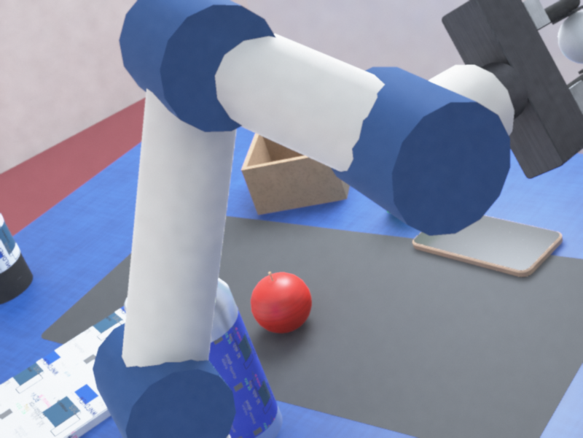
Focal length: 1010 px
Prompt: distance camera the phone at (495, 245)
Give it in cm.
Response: 103.1 centimetres

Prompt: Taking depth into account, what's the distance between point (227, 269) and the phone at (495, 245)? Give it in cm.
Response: 31.5 centimetres

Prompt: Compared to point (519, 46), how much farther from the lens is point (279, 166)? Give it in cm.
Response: 54.5 centimetres

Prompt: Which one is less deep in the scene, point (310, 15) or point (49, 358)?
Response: Point (49, 358)

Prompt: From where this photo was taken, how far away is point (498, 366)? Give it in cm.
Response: 89.1 centimetres

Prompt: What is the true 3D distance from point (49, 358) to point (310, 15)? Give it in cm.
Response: 76.2 centimetres

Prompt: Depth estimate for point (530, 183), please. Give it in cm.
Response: 112.5 centimetres

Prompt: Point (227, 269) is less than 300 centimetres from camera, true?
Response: Yep

